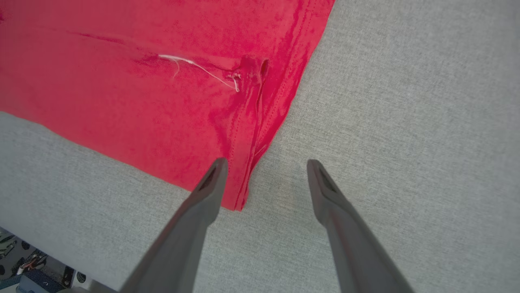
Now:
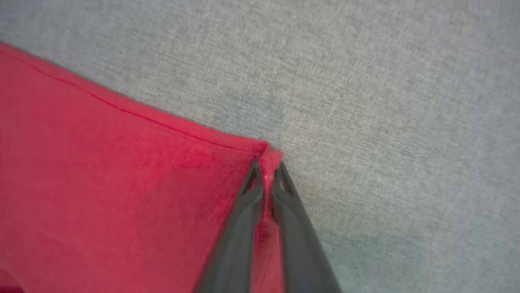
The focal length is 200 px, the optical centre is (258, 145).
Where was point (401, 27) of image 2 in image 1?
out of view
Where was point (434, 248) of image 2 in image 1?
[411, 97]
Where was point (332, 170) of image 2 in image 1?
[335, 45]
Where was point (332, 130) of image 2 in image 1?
[333, 22]
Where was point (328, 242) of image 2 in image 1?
[336, 92]
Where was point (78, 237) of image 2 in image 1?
[173, 95]
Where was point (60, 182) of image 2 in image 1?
[166, 59]
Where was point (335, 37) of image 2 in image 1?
out of view
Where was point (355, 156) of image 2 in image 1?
[349, 36]
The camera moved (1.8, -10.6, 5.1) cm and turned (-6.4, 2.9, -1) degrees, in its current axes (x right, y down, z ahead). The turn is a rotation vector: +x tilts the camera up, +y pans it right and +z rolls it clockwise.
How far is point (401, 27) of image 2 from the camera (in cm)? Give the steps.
Same point in image 1: out of view, so can't triangulate
Estimated depth ≈ 9.4 cm
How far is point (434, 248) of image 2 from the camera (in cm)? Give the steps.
Same point in image 1: (411, 97)
Lens distortion: too large to triangulate
Estimated depth ≈ 10.1 cm
